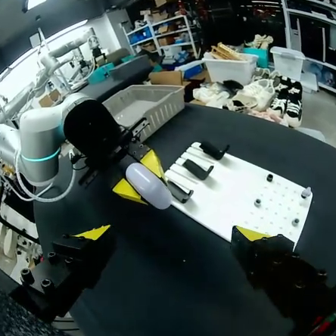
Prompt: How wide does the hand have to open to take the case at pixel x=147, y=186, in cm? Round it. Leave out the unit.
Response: 2

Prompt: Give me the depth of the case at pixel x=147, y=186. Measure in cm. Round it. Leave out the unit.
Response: 14

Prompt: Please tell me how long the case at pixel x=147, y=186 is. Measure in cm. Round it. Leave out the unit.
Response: 6

